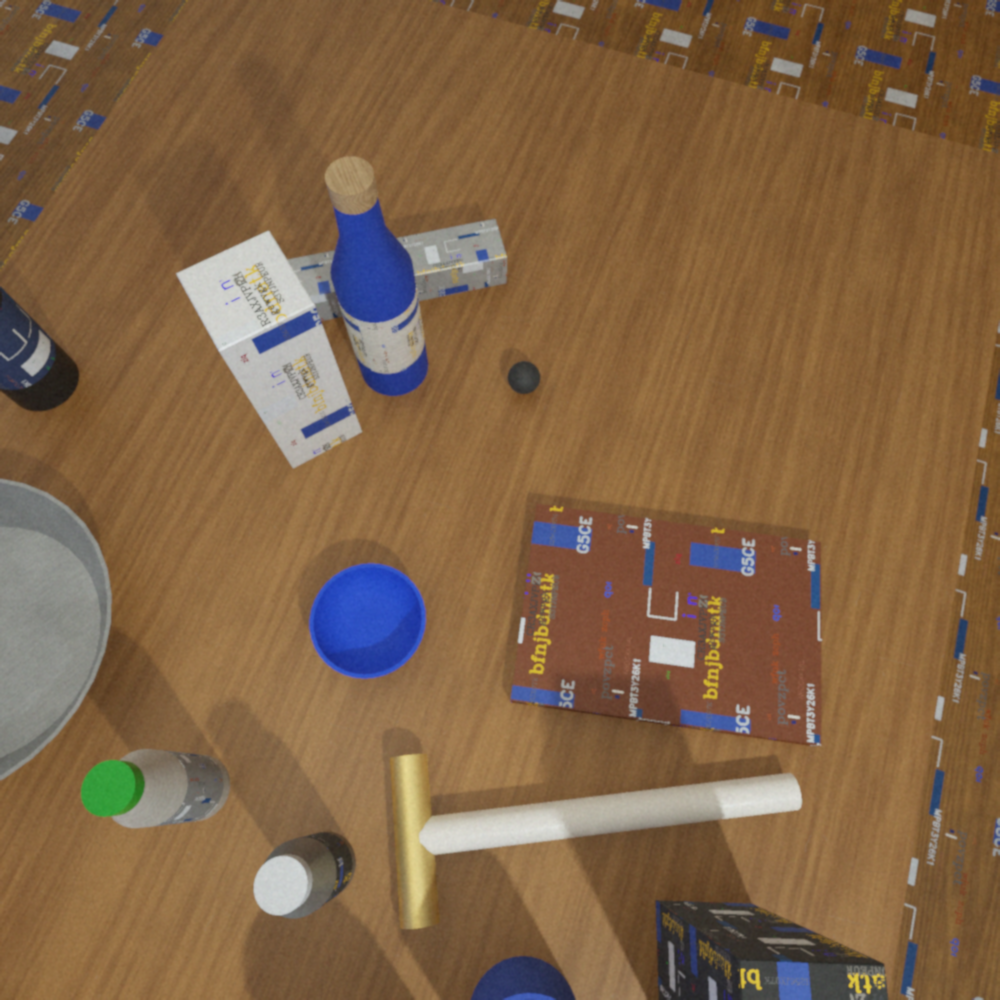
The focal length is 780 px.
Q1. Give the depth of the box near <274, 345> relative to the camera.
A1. about 508 millimetres

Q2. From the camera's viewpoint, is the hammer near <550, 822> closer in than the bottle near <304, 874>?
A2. no

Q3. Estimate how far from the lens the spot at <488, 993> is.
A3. about 474 millimetres

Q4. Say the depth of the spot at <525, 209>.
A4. about 756 millimetres

